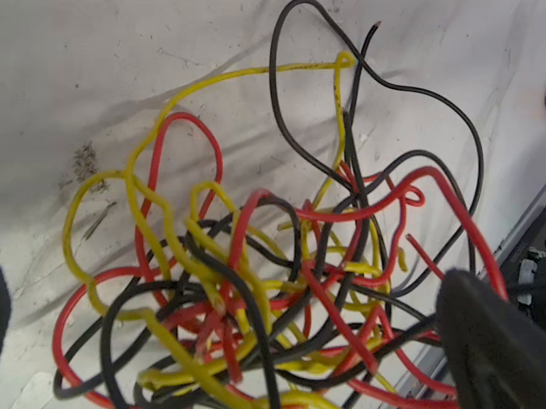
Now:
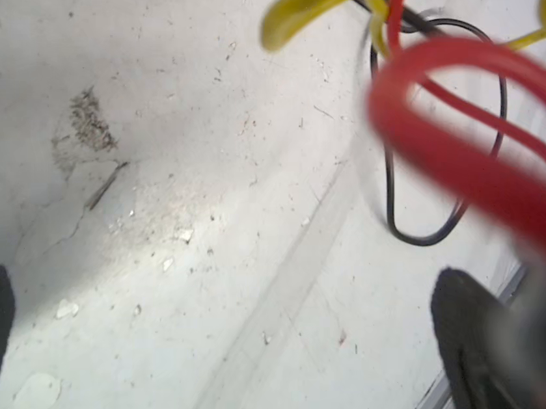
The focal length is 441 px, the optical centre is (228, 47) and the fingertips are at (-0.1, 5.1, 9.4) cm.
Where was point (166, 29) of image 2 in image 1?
[149, 95]
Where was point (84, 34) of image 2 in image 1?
[86, 100]
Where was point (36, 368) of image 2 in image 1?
[39, 367]
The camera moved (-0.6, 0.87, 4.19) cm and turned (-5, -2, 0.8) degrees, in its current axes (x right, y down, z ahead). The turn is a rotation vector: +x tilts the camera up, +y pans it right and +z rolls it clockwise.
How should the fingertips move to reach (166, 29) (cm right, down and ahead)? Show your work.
Same point in image 1: (149, 95)
Lens distortion: small, but non-square pixels can throw off triangulation
Depth by eye: about 14.4 cm
Right of the camera = (x - centre x) * depth / focal length = (166 - 228) * 14.4 / 441 = -2.0 cm
Down from the camera = (y - centre y) * depth / focal length = (29 - 47) * 14.4 / 441 = -0.6 cm
From the fingertips = (right, down, depth) - fingertips = (-2.0, -0.6, 14.4) - (-0.1, 5.1, 9.4) = (-1.9, -5.7, 5.0) cm
Between the fingers? no
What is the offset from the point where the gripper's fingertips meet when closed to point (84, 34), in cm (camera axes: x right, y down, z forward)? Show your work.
Same point in image 1: (86, 100)
Lens distortion: small, but non-square pixels can throw off triangulation
Depth by eye: about 12.9 cm
Right of the camera = (x - centre x) * depth / focal length = (84 - 228) * 12.9 / 441 = -4.2 cm
Down from the camera = (y - centre y) * depth / focal length = (34 - 47) * 12.9 / 441 = -0.4 cm
From the fingertips = (right, down, depth) - fingertips = (-4.2, -0.4, 12.9) - (-0.1, 5.1, 9.4) = (-4.1, -5.5, 3.5) cm
Between the fingers? no
